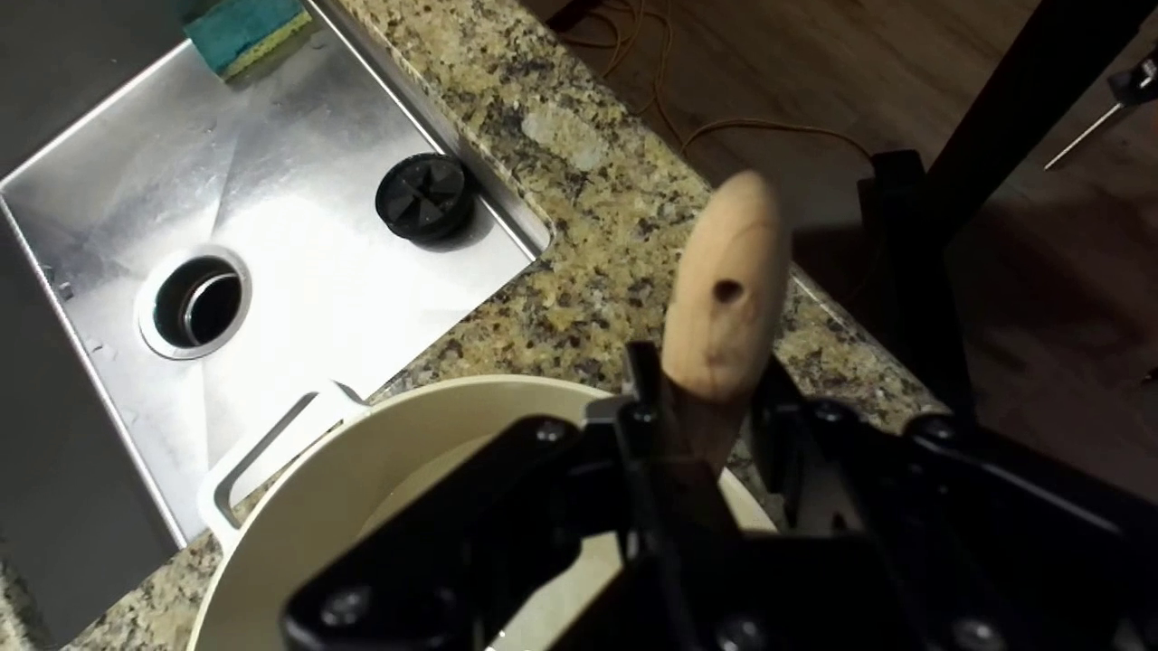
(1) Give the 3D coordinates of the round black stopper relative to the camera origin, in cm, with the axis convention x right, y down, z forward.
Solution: (-13.8, -11.2, 57.6)
